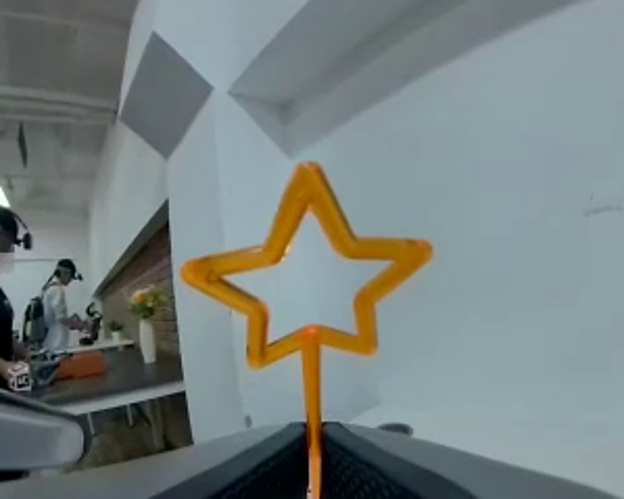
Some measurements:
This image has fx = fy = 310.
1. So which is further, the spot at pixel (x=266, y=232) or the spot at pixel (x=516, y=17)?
The spot at pixel (x=266, y=232) is farther.
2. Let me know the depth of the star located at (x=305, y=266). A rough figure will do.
72 cm, roughly.
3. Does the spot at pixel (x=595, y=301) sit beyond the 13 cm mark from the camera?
yes
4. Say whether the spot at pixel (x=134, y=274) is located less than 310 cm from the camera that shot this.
yes
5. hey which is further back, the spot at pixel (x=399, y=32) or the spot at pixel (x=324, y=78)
The spot at pixel (x=324, y=78), by depth.
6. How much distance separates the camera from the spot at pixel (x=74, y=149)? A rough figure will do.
It's about 313 cm away.
